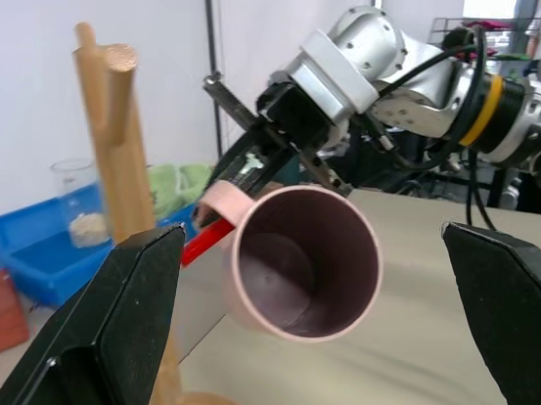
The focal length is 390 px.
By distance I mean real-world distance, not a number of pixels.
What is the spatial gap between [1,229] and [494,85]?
2.240 feet

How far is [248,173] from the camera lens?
0.792 feet

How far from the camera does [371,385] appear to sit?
13.84 inches

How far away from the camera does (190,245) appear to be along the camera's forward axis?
0.22m

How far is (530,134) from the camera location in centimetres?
27.4

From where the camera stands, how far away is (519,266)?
71 millimetres

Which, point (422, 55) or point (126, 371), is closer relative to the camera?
point (126, 371)

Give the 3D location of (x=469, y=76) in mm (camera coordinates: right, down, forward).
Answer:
(143, -91, 274)

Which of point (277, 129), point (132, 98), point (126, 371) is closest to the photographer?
point (126, 371)

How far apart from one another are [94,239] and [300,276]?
0.47 meters

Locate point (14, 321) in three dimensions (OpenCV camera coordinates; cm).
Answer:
(-28.8, 13.4, 43.4)

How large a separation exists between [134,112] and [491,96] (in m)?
0.24

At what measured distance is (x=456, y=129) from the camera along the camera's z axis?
0.28 m

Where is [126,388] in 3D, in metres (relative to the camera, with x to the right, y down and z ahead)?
(-0.025, 0.033, 0.066)

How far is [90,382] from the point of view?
61 millimetres

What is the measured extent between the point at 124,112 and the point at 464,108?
226mm

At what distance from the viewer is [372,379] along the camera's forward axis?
0.36 metres

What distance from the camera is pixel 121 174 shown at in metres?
0.19

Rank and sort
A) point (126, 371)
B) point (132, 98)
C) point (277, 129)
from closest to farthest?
point (126, 371), point (132, 98), point (277, 129)

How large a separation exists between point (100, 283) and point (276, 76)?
8.64 inches

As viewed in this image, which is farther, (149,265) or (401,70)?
(401,70)

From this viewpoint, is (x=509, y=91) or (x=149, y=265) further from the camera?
(x=509, y=91)

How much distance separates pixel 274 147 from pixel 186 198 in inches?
17.15
